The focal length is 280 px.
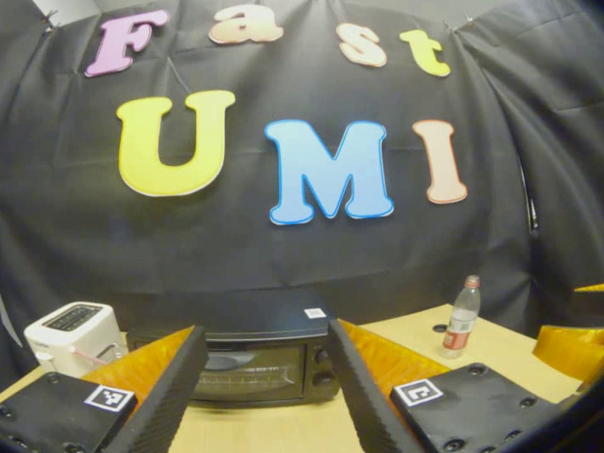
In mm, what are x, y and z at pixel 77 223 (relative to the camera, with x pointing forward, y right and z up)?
(576, -623, -4)

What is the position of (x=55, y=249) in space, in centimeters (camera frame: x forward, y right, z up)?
(55.6, -71.4, -10.0)

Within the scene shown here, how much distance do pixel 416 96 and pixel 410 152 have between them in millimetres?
259

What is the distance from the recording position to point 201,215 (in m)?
0.674

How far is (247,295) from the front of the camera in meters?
0.575

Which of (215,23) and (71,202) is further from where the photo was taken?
(215,23)

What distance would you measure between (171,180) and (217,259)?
269 millimetres

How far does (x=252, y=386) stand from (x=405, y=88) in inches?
41.75

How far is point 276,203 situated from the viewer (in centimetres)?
72.7

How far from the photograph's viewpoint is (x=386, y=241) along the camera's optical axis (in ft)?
2.629

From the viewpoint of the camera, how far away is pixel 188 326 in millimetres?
396

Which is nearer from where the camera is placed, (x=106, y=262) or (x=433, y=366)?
(x=433, y=366)

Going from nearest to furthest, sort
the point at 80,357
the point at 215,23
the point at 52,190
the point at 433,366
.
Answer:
the point at 433,366
the point at 80,357
the point at 52,190
the point at 215,23

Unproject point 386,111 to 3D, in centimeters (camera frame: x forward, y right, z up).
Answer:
(79.2, 29.1, 41.4)

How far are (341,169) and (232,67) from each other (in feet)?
1.623

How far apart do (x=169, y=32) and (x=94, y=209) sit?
75.3cm

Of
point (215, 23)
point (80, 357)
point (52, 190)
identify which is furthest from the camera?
point (215, 23)

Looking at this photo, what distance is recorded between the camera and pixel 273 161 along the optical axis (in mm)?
717

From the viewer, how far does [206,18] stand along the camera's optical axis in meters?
0.671

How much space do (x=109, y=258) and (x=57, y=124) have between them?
541 mm

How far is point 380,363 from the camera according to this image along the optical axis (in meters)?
0.105

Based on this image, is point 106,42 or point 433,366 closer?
point 433,366

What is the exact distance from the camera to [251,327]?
0.416 m
